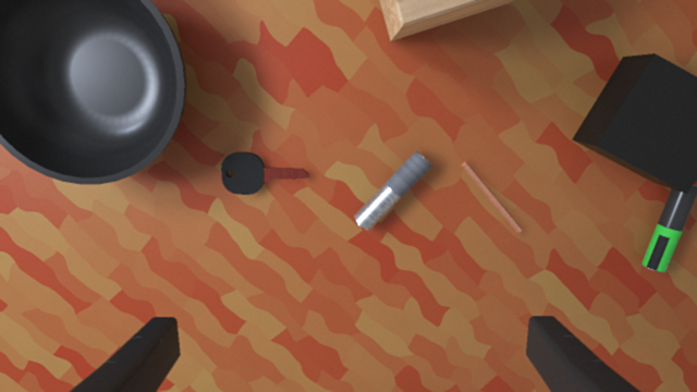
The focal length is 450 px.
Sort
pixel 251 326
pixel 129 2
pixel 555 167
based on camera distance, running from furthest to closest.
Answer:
pixel 251 326 → pixel 555 167 → pixel 129 2

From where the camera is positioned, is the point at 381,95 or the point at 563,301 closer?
the point at 381,95

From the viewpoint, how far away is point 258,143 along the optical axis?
0.720 ft

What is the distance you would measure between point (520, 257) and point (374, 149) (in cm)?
9.3

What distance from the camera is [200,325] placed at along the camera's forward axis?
0.244 meters

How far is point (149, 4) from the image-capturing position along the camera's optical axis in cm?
17.8

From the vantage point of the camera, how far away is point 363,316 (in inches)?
9.47

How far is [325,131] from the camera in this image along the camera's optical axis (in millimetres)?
218

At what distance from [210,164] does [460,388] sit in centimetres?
17.9

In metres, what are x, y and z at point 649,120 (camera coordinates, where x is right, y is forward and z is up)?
(0.127, 0.191, 0.032)

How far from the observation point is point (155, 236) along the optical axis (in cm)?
23.2

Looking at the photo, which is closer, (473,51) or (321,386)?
(473,51)

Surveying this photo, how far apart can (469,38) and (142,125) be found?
0.157m

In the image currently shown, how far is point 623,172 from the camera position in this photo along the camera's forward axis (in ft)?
0.721

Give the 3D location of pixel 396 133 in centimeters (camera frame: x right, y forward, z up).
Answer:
(2.3, 21.7, 3.0)

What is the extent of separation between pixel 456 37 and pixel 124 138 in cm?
16.1

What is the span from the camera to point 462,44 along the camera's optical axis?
0.679 feet
